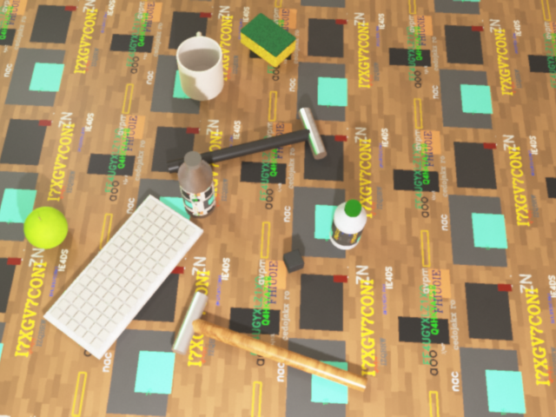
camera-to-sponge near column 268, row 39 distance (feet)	4.8
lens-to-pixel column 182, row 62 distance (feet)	4.7
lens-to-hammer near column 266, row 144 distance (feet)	4.5
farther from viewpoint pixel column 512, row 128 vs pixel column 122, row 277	pixel column 512, row 128
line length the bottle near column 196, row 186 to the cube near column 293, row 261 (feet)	0.7
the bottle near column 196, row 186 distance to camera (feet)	3.9
